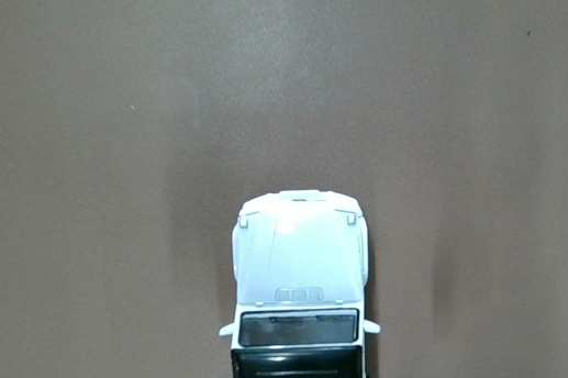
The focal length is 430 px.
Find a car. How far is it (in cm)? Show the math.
Location: (298, 331)
Edge pixels: (232, 349), (365, 349)
Span in pixels = 365 - 232 = 133 px
Actual span ≈ 4.4 cm
Distance from the camera = focal length * actual span / span in pixels = 430 * 4.4 / 133 = 14.2 cm
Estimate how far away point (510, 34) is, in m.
0.173
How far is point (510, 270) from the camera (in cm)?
18.6
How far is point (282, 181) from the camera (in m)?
0.179
